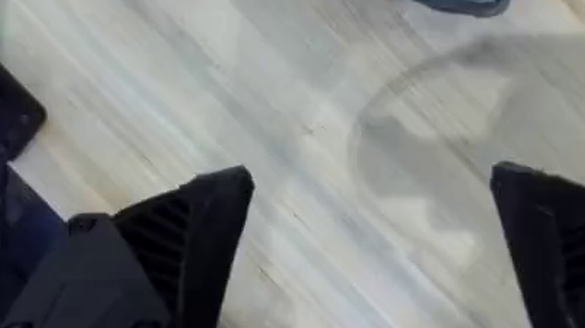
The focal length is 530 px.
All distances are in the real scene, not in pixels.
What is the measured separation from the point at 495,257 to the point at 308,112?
19.6cm

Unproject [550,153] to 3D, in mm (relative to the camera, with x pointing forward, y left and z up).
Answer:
(389, -200, 8)

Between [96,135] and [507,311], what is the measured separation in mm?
394

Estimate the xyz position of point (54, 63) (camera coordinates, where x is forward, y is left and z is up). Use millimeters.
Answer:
(507, 211, 91)

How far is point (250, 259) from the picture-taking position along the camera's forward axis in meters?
0.493

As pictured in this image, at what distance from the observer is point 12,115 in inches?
20.47

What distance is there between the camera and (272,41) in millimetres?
439

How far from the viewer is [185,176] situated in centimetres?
49.4

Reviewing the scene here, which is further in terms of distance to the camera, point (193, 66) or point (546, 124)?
point (193, 66)

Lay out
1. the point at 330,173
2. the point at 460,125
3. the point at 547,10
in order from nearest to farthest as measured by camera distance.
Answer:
the point at 547,10, the point at 460,125, the point at 330,173

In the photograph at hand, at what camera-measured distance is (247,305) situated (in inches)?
19.88

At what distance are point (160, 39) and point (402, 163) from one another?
0.231 m

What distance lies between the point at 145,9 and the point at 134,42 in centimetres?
3.1

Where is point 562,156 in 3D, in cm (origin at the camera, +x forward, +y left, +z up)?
(38.7, -20.8, 0.6)

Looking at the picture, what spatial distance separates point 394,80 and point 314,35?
0.243ft

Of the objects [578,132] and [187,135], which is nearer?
[578,132]

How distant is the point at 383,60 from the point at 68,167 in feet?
1.024

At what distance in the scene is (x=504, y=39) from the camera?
1.250 feet

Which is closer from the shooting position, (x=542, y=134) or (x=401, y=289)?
(x=542, y=134)

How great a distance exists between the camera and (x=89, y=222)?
6.01 inches

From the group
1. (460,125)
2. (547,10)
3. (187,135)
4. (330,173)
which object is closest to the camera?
(547,10)

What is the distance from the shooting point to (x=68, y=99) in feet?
1.677

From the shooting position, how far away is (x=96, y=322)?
11.9cm
